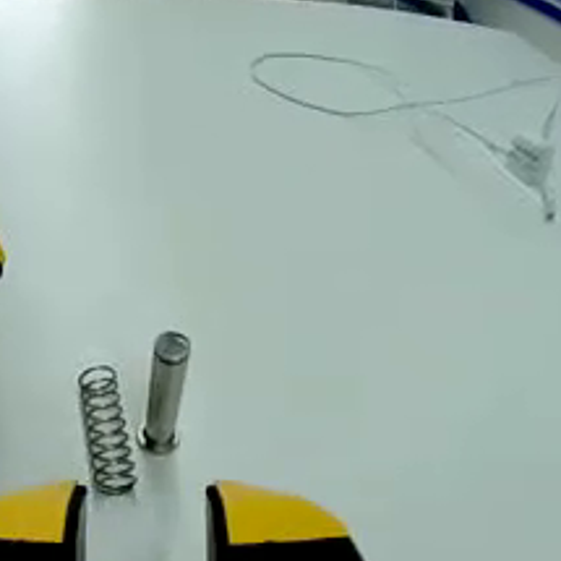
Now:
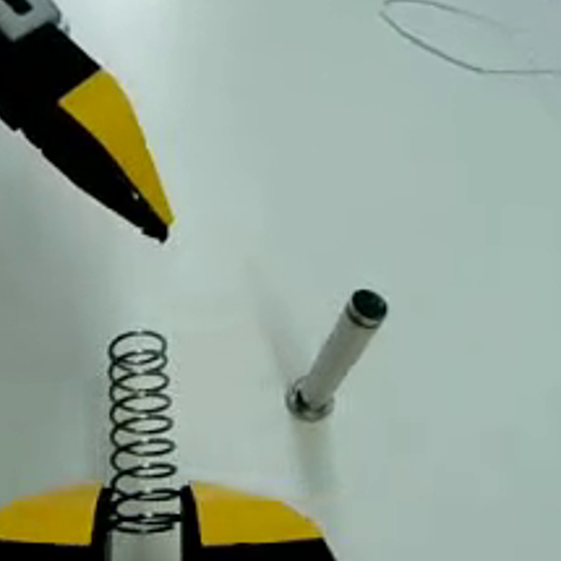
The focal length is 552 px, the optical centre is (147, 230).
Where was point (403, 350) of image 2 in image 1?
[250, 384]
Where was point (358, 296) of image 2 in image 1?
[163, 337]
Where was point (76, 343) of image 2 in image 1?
out of view
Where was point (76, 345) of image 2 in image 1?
out of view
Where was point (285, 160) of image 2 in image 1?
[141, 224]
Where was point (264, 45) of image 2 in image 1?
[130, 118]
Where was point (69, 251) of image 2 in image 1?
out of view
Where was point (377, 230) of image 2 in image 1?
[227, 278]
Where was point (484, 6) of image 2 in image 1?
[359, 50]
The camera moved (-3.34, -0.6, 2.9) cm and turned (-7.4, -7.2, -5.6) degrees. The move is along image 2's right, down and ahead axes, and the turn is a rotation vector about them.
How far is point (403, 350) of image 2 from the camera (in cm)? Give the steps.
In image 1: (250, 384)
Lens distortion: too large to triangulate
Depth ~ 19.9 cm
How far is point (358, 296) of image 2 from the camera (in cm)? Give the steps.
In image 1: (163, 337)
Lens distortion: too large to triangulate
Depth ~ 14.3 cm
